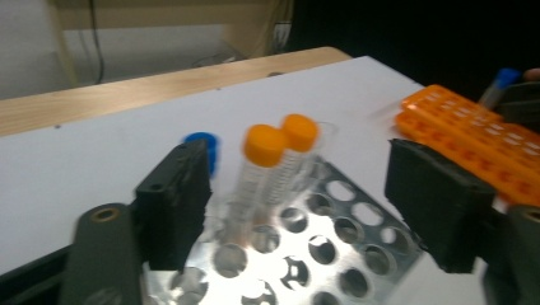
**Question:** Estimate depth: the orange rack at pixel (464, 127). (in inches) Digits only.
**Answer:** 14.0

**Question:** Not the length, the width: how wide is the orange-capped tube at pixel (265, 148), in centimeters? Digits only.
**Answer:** 1.9

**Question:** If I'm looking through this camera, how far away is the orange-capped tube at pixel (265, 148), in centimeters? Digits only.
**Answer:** 12.7

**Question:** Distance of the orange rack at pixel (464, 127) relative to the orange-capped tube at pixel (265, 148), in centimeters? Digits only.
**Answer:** 34.5

